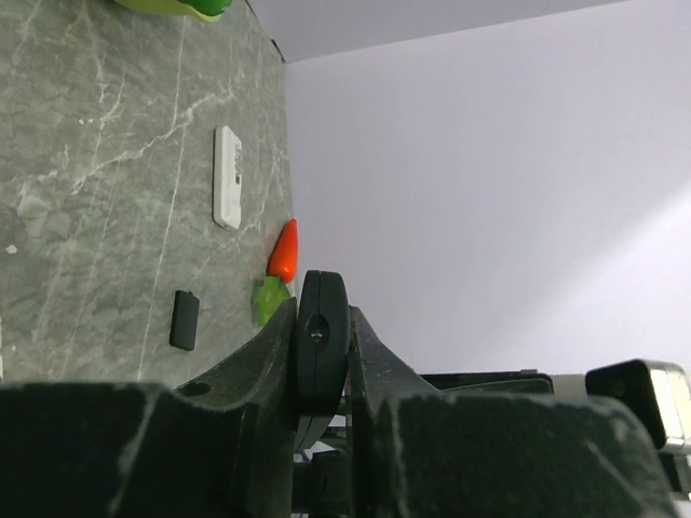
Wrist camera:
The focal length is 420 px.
[INFO] more distant: the point at column 157, row 240 or the point at column 319, row 274: point at column 157, row 240
[INFO] the point at column 524, row 202 distance from lens (cm): 79.3
[INFO] true distance the point at column 319, row 274 to the point at column 157, row 240 (cm): 34.6
[INFO] the point at column 650, row 376 or the point at column 397, row 296 in front: point at column 650, row 376
[INFO] the point at column 552, row 146 z-depth (cm): 78.8
[INFO] the point at column 16, row 111 distance from lens (cm): 27.4
[INFO] the point at column 397, row 296 ↔ the point at column 650, row 376 distance (cm): 63.2
